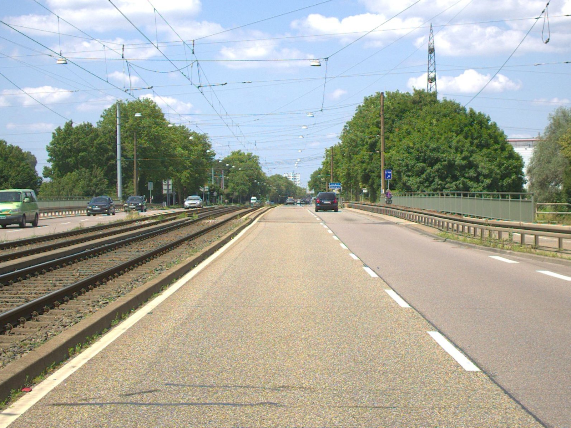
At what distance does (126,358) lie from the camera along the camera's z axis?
35.3 feet

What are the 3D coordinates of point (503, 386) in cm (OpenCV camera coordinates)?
(171, 134, 957)

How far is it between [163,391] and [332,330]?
429cm

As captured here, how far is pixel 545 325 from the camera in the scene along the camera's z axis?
14150 millimetres

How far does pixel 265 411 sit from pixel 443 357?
318 cm

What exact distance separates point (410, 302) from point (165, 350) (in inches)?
243

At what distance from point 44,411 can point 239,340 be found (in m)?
4.16

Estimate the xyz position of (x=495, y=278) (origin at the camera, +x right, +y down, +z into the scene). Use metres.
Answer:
(3.74, 1.14, 21.78)

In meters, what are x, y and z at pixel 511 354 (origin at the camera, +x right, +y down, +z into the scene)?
(2.12, 1.31, 11.49)

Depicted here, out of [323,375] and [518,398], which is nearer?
[518,398]

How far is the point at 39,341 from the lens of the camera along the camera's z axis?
11.3 m

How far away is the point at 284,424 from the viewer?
309 inches

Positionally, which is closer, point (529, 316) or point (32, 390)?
point (32, 390)

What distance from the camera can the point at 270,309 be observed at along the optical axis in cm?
1551

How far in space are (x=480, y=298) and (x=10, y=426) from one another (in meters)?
11.0

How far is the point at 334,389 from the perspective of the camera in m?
9.26

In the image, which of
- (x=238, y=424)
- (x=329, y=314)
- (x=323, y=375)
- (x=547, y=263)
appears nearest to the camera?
(x=238, y=424)

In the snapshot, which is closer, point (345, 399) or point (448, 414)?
point (448, 414)

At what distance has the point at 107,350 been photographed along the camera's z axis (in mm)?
11340

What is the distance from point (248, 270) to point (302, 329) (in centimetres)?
1014

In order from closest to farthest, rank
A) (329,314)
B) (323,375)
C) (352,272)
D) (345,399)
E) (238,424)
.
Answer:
1. (238,424)
2. (345,399)
3. (323,375)
4. (329,314)
5. (352,272)

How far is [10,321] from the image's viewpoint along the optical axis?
1301 centimetres

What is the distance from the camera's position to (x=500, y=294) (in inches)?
722
